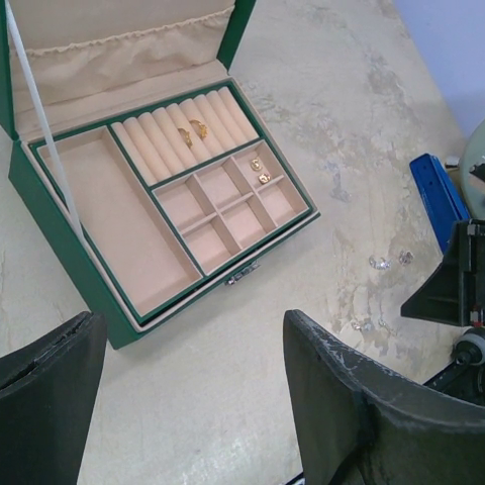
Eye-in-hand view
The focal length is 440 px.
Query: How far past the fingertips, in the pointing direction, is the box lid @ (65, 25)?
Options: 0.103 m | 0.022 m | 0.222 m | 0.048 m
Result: 0.222 m
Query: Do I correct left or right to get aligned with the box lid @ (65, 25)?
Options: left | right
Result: left
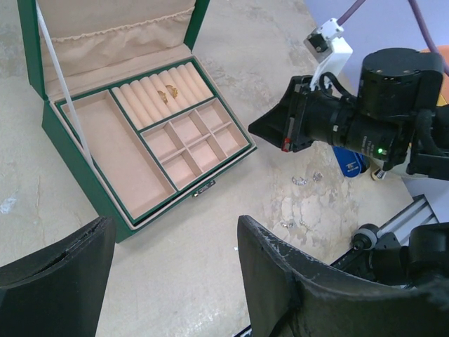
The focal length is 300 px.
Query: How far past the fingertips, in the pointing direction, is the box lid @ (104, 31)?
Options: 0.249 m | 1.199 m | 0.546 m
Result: 0.249 m
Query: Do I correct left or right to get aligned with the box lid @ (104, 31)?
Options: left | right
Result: left
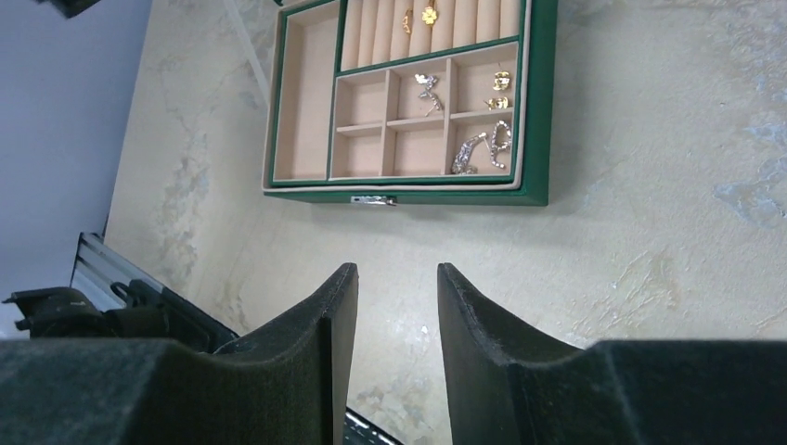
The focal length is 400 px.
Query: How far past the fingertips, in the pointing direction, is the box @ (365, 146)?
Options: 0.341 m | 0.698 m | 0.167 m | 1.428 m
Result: 0.167 m
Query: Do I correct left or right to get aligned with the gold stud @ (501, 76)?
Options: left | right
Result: right
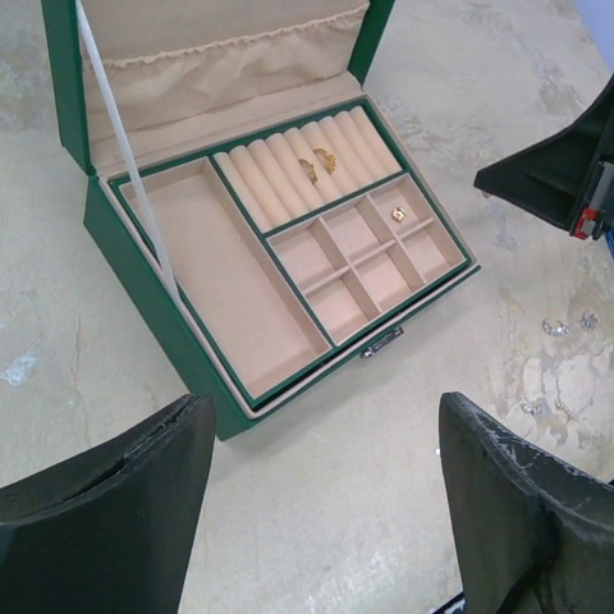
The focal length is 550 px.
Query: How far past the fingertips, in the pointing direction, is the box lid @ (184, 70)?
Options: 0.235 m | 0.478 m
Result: 0.235 m
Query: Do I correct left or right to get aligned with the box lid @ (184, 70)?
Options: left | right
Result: left
